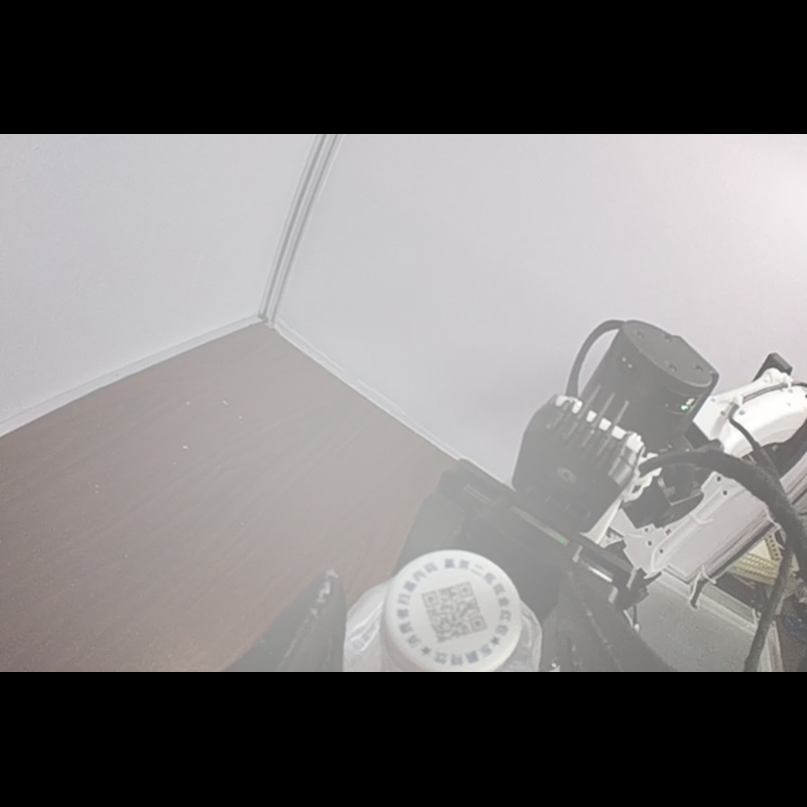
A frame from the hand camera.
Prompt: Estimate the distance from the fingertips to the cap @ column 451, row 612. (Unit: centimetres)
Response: 1.6 cm

